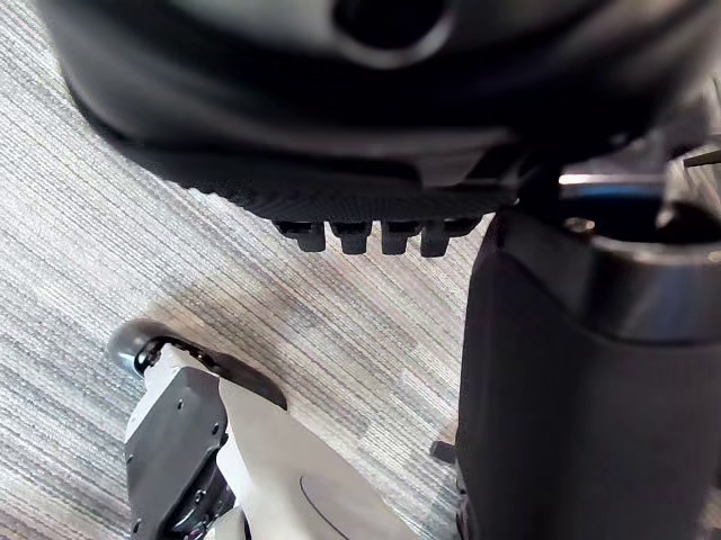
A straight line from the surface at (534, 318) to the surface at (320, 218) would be 2 inches long.
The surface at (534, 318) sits 2 inches from the camera.
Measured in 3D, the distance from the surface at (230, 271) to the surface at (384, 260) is 8 inches.
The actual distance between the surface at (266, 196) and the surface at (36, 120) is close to 18 inches.
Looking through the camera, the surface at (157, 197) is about 15 inches away.
